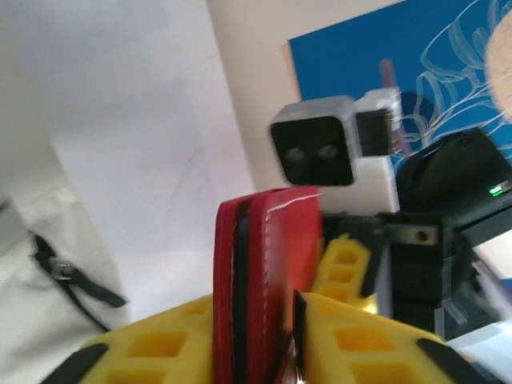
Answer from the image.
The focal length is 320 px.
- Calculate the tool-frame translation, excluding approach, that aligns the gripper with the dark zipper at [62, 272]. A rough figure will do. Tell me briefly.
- Move 13 centimetres left and 7 centimetres down.
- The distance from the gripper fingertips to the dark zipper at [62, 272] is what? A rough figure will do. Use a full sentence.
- Measured at the fingertips, my distance to the dark zipper at [62, 272] is 17 centimetres.
